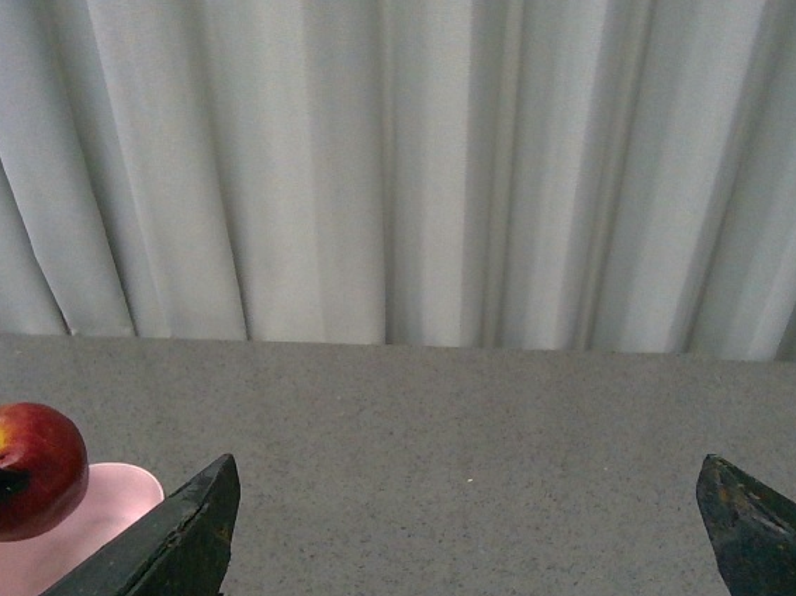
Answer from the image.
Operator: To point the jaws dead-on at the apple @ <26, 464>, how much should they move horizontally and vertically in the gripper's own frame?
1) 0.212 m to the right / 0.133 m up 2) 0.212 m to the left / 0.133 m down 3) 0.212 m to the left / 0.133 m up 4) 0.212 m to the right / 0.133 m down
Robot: 2
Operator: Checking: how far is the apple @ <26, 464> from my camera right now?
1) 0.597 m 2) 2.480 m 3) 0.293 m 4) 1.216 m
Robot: 3
